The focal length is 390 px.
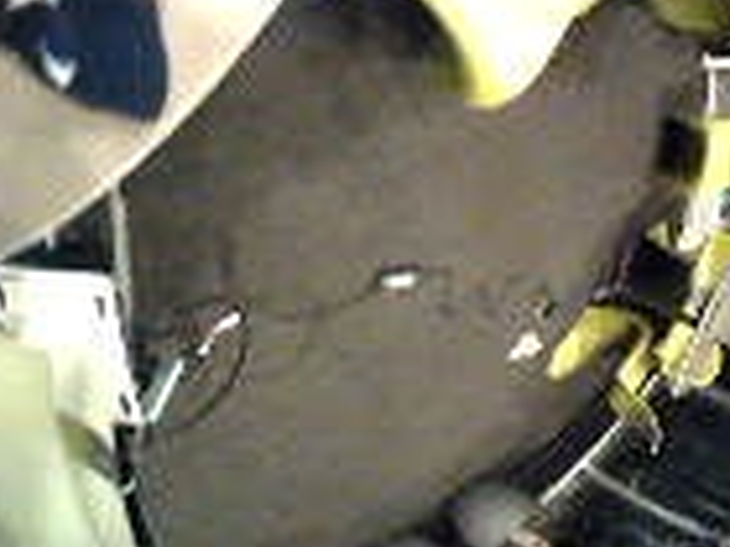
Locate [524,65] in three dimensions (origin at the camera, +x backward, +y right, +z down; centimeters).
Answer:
(-71.4, 34.0, -42.7)

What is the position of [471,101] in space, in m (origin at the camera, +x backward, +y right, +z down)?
(-0.817, 0.240, -0.378)

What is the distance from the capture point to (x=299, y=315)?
138.1 cm

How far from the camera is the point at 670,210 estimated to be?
255.2 centimetres

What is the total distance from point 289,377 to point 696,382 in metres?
2.891

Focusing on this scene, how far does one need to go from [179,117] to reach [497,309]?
1.788m

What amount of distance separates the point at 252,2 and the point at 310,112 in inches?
33.04

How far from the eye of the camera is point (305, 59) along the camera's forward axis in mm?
950

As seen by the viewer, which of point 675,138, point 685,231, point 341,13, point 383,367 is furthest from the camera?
point 685,231

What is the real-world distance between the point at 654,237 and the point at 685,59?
4.375ft

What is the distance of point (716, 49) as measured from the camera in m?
1.897

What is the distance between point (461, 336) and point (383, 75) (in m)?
1.202

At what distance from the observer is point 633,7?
1.392m

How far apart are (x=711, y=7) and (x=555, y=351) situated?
6.935ft

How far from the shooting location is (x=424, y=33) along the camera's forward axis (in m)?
1.035

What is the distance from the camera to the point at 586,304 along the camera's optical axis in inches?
92.09

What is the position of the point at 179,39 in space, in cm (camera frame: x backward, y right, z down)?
(-23.3, -13.7, -14.2)

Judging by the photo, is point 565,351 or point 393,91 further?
point 565,351

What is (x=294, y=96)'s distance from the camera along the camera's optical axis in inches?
39.17

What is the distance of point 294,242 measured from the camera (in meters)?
1.232

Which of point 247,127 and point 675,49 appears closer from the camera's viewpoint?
point 247,127

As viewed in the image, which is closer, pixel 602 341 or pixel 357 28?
pixel 357 28

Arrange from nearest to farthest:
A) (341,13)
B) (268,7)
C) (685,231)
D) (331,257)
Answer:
(268,7) → (341,13) → (331,257) → (685,231)
